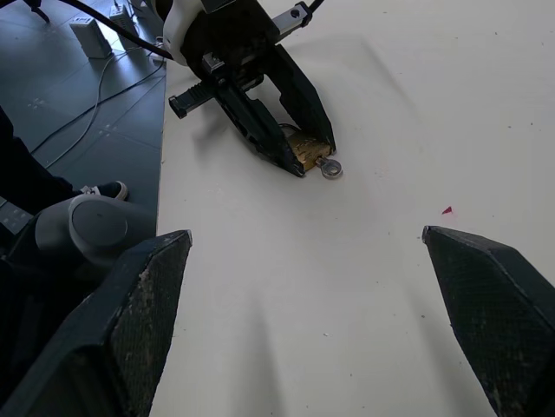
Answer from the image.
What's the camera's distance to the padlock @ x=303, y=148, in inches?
~8.6 inches

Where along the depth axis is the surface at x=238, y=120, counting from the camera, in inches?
~8.3 inches

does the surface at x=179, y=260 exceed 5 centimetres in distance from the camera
yes

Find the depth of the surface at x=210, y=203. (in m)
~0.211 metres

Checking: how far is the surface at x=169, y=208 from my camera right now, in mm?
~214 millimetres

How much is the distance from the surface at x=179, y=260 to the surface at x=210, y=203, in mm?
~120 millimetres

